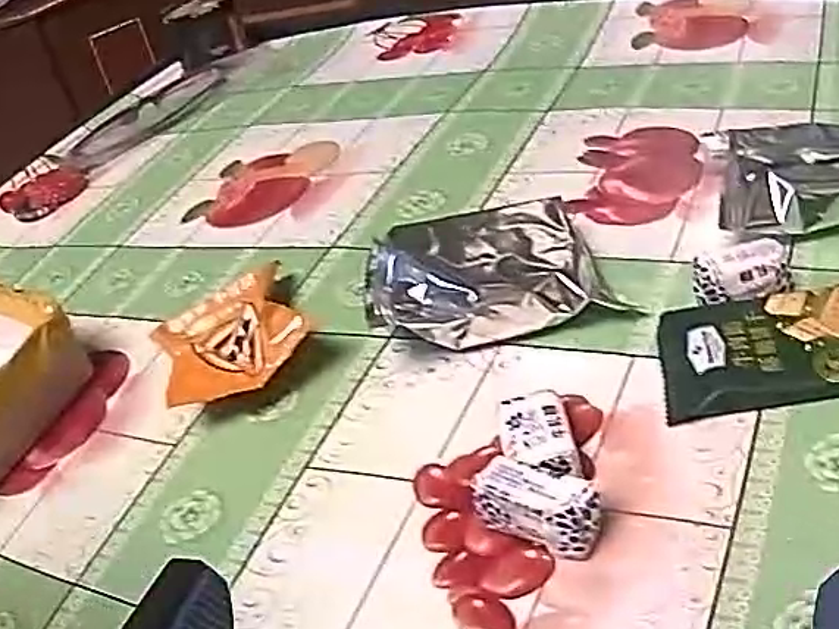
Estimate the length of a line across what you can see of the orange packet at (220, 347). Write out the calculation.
Actual span ≈ 5.3 cm
Edge pixels: (169, 376), (291, 308)
Span in the image = √((291 - 169)² + (376 - 308)²) = 140 px
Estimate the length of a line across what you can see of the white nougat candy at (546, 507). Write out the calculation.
Actual span ≈ 3.6 cm
Edge pixels: (475, 480), (600, 529)
Span in the image = √((600 - 475)² + (529 - 480)²) = 134 px
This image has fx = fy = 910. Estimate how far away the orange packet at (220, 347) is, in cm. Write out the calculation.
Distance from the camera = focal length · actual span / span in the image = 910 · 5.3 / 140 = 34.5 cm
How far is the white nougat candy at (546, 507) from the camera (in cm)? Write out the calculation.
Distance from the camera = focal length · actual span / span in the image = 910 · 3.6 / 134 = 24.4 cm
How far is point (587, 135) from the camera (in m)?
0.444
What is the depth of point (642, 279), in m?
0.342
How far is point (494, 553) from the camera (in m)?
0.251
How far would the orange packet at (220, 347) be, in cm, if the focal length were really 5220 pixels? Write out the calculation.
Distance from the camera = focal length · actual span / span in the image = 5220 · 5.3 / 140 = 197.6 cm
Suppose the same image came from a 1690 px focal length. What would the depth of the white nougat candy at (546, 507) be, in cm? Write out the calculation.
Distance from the camera = focal length · actual span / span in the image = 1690 · 3.6 / 134 = 45.4 cm
